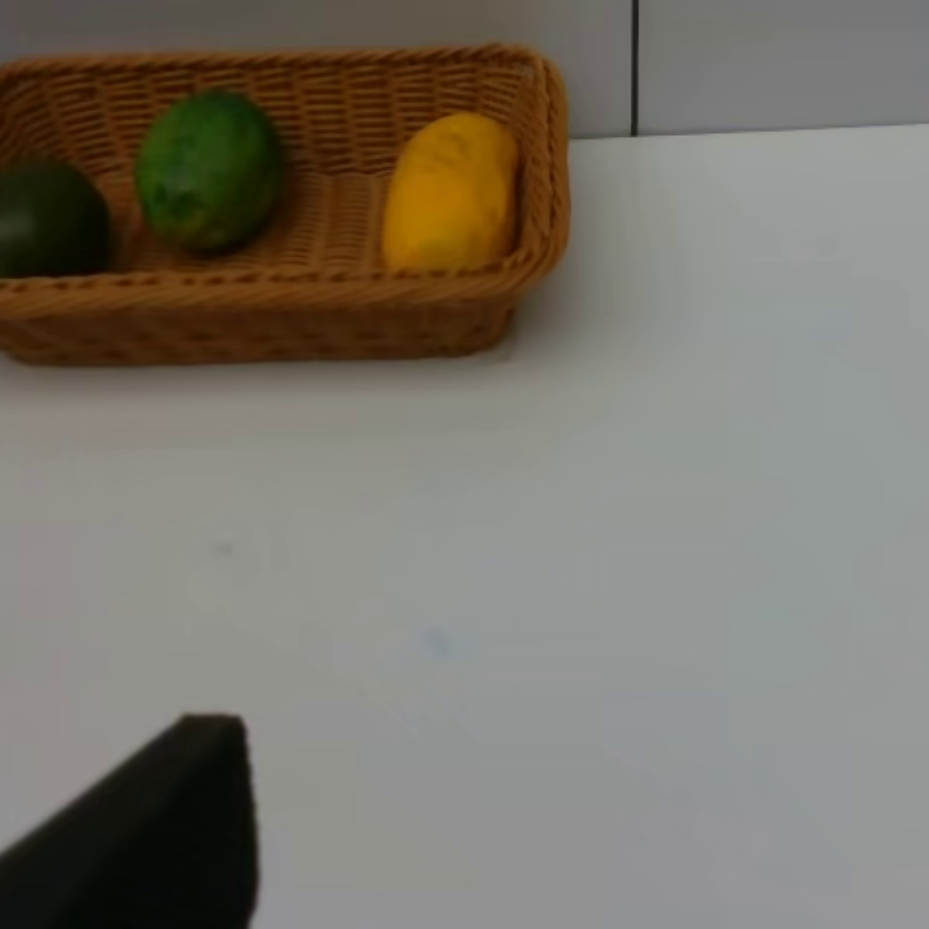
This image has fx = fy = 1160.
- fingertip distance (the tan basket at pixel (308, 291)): 387 millimeters
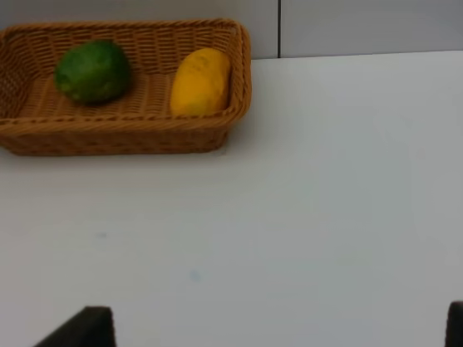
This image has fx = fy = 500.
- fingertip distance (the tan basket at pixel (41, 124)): 430 millimeters
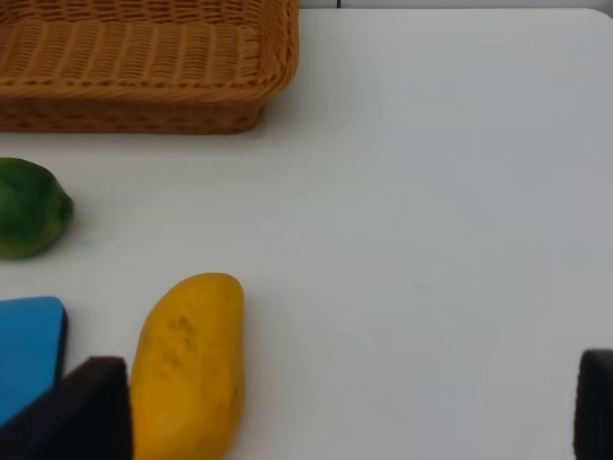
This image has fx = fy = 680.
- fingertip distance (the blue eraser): 341 millimeters
